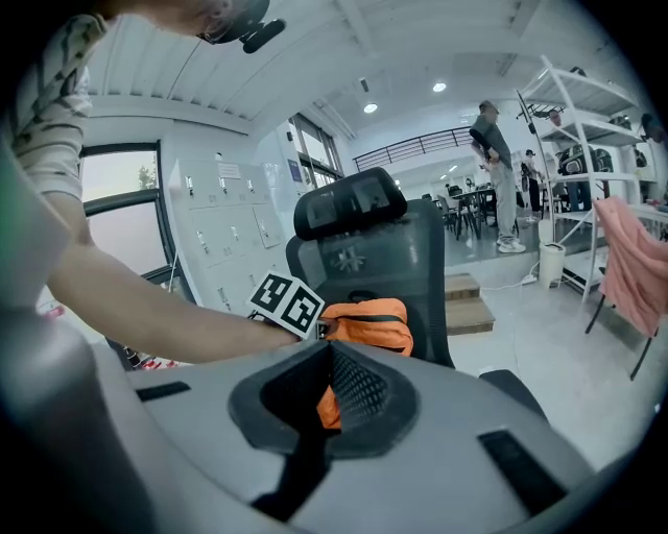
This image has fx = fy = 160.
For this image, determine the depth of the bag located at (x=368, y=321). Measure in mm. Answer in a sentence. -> In this image, the depth of the bag located at (x=368, y=321) is roughly 359mm.
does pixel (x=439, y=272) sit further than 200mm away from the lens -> yes
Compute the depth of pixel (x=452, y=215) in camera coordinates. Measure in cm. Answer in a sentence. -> Pixel (x=452, y=215) is at a depth of 241.1cm.
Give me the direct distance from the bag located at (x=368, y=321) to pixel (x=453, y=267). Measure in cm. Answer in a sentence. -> From the bag located at (x=368, y=321) to pixel (x=453, y=267) it is 161.4cm.
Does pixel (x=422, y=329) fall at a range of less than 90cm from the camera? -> yes
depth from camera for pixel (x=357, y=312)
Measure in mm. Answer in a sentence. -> The z-distance from the camera to pixel (x=357, y=312) is 368mm.
